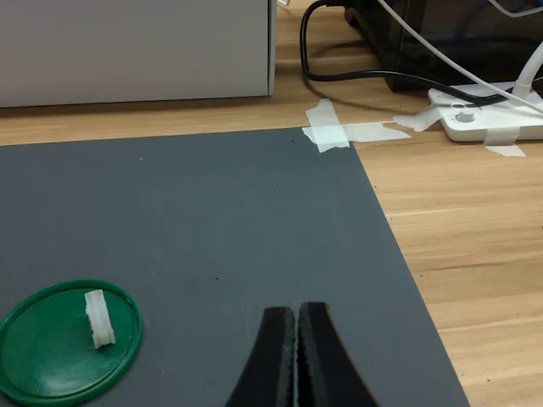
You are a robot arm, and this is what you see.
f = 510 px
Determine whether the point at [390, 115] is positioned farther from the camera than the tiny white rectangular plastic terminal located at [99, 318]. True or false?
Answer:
True
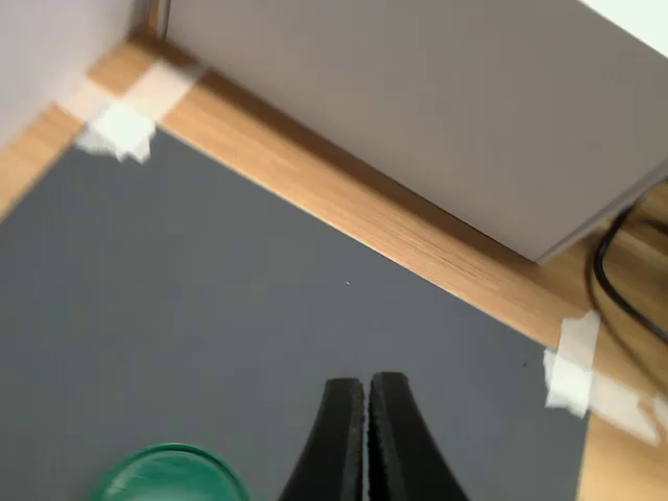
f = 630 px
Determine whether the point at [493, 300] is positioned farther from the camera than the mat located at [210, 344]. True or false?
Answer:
True
